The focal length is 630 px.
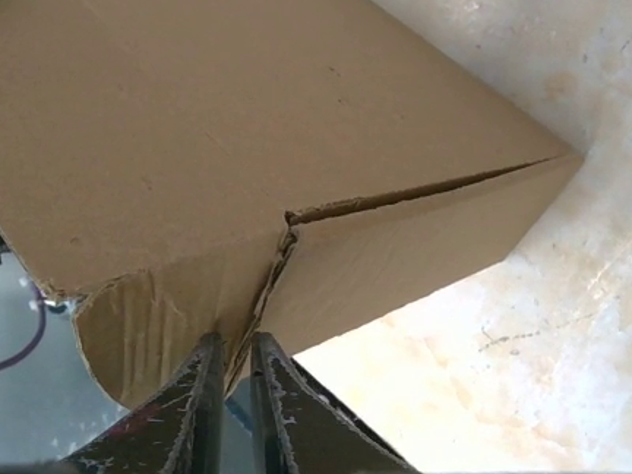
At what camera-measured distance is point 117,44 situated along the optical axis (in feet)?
0.588

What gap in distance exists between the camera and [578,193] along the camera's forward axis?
286 mm

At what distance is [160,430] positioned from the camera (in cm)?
8.4

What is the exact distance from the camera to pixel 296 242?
14.8 centimetres

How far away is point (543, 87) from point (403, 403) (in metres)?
0.178

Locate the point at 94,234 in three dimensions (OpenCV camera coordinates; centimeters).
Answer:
(-4.4, 0.0, 12.1)

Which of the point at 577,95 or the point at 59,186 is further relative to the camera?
the point at 577,95

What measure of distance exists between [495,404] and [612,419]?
0.053 meters

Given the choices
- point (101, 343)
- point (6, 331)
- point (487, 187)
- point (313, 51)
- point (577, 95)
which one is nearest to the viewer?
point (101, 343)

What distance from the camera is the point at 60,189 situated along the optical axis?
12.8 cm

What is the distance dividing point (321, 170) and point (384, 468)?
104 mm

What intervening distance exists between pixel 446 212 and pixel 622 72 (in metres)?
0.128

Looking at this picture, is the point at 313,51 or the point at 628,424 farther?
the point at 628,424

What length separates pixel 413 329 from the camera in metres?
0.345

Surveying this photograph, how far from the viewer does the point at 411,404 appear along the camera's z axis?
0.351 metres

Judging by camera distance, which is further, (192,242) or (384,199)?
(384,199)

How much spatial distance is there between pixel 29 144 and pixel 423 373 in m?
0.259

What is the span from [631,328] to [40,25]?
255 millimetres

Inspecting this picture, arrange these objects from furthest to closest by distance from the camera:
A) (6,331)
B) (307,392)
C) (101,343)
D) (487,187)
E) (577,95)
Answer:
(6,331)
(577,95)
(487,187)
(101,343)
(307,392)

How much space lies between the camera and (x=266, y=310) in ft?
0.520

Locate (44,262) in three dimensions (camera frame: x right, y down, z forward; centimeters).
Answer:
(-5.0, 0.5, 11.2)

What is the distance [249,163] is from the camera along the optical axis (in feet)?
0.519

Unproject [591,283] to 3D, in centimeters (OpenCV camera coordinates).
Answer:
(11.9, 2.0, 28.7)
